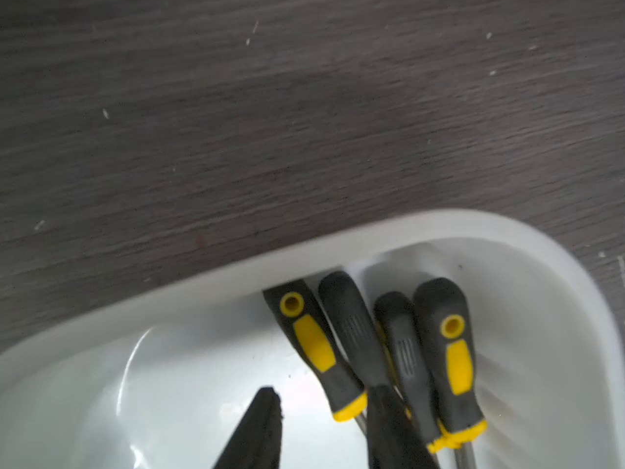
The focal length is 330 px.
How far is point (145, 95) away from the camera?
11.3cm

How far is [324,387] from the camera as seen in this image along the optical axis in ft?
0.40

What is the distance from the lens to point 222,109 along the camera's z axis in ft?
0.39

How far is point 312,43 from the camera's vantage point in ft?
0.39

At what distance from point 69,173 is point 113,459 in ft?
0.30

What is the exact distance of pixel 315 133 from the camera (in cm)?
12.4

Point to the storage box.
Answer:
(195, 283)

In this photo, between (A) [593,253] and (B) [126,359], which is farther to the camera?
(A) [593,253]

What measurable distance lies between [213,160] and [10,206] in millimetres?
68

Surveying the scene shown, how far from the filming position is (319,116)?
12.3 cm

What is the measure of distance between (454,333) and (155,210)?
4.31 inches

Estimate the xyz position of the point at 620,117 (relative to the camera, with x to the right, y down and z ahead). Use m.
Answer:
(0.139, -0.049, 0.143)

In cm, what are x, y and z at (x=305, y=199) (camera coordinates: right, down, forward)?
(-0.2, -1.3, 12.6)

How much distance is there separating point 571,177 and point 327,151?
4.37 inches

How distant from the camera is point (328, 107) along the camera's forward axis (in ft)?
0.40

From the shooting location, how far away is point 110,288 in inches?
4.73
